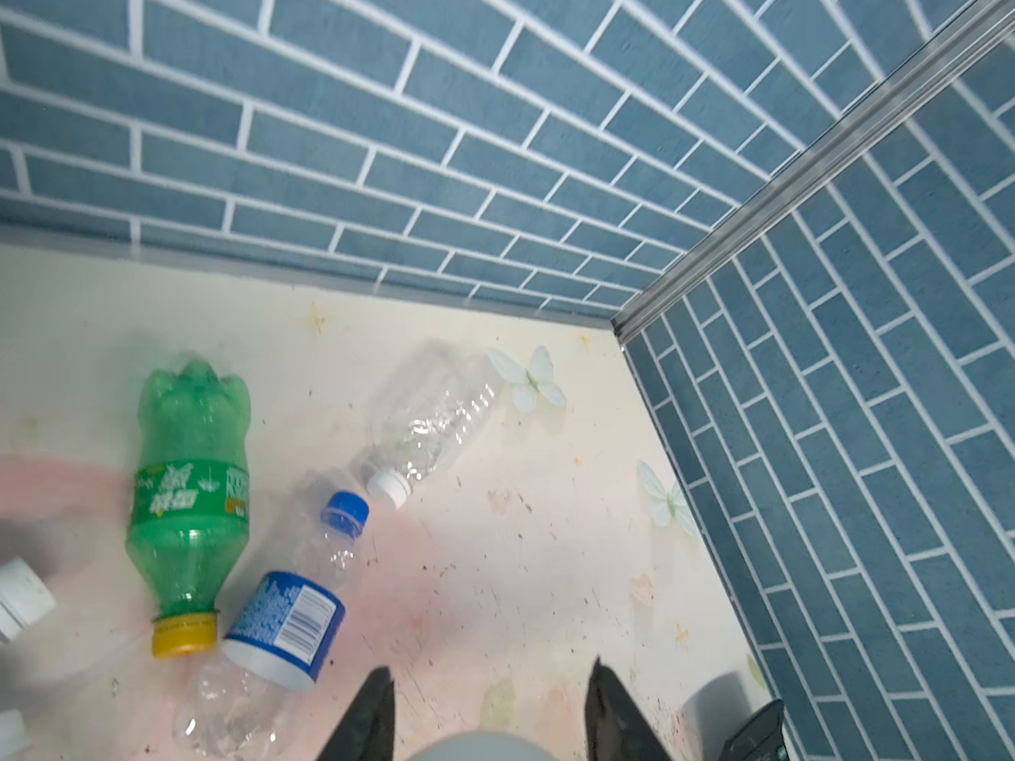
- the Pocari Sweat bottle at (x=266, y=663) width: 5.4 cm
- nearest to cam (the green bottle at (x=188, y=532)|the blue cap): The green bottle
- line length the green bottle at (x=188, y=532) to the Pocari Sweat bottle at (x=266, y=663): 8.0 cm
